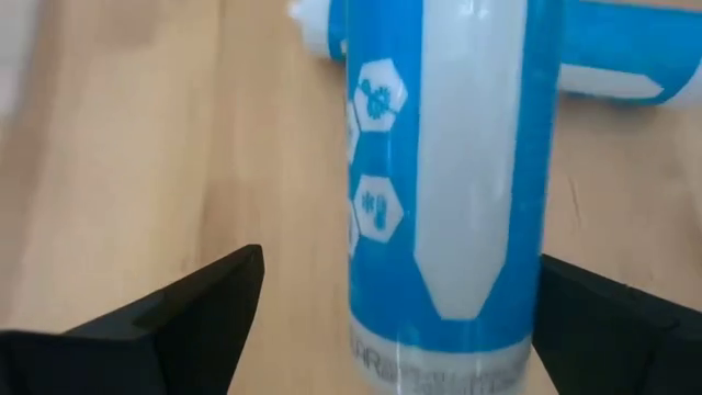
**What's the fingertip-to-target distance if the target is the silicone tube seen at (454,59)?**
About 0.066m

